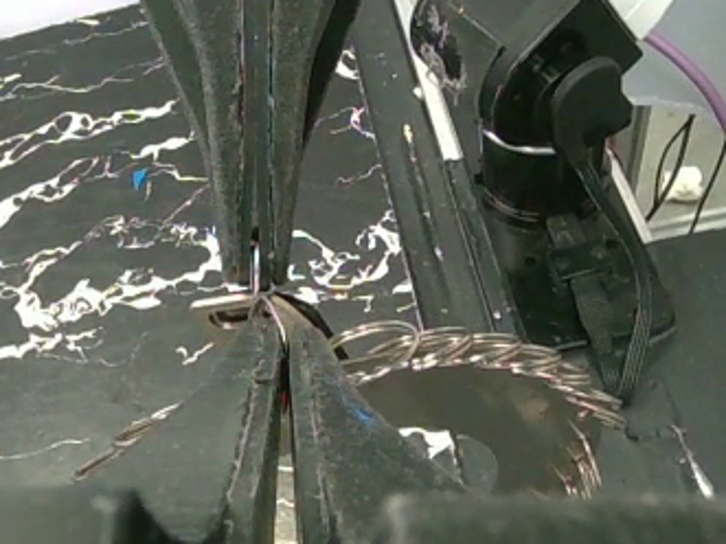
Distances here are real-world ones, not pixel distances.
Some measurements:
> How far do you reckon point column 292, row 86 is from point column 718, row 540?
approx. 12.2 cm
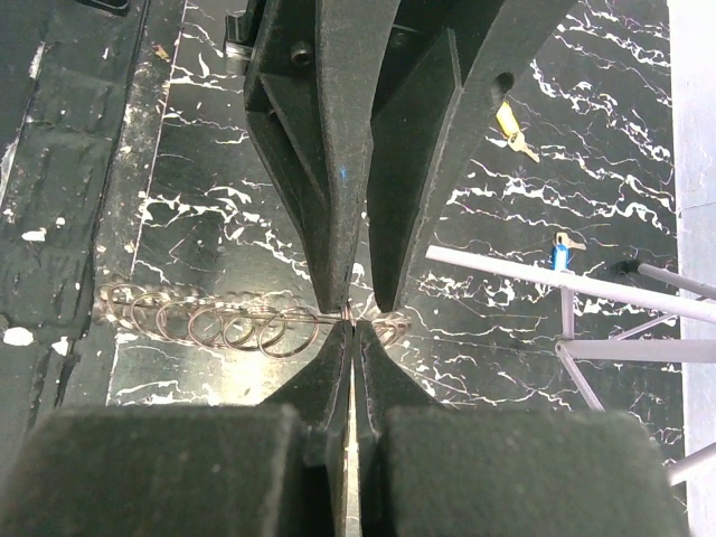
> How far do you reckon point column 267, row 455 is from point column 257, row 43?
approx. 13.5 cm
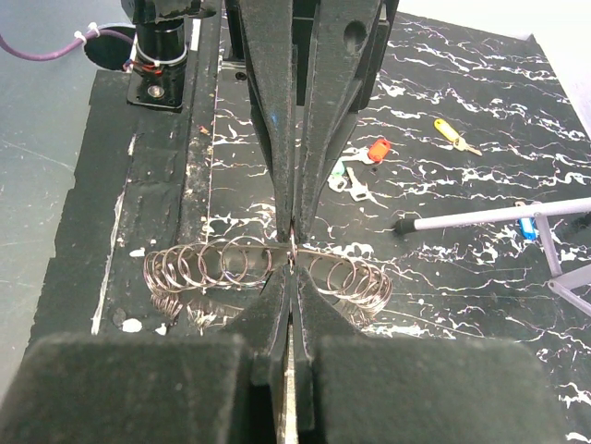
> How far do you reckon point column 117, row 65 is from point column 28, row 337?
approx. 36.4 cm
